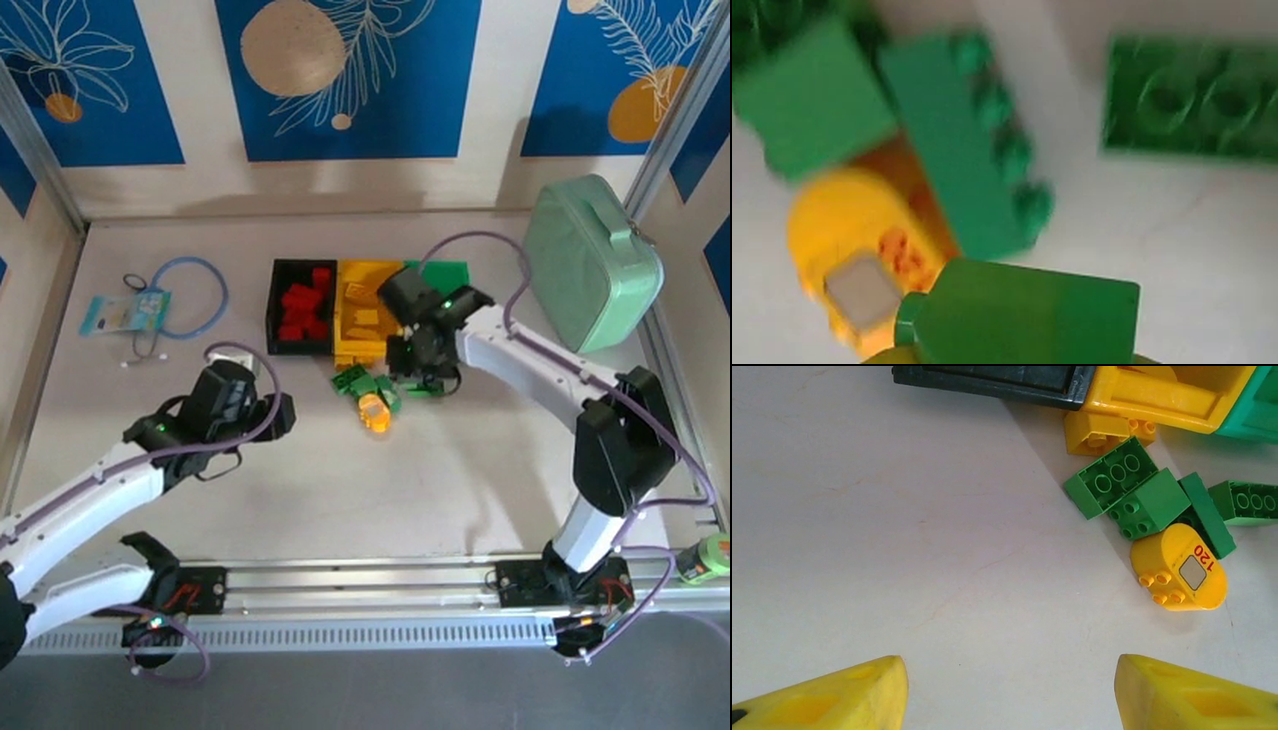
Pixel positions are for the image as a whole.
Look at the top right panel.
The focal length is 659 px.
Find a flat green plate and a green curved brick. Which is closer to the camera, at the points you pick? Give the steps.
Flat green plate: at (1237, 100), depth ≈ 16.8 cm
Green curved brick: at (1033, 339), depth ≈ 9.0 cm
Depths: 9.0 < 16.8
Answer: green curved brick
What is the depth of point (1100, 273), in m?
0.20
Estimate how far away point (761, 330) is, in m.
0.23
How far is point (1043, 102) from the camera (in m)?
0.20
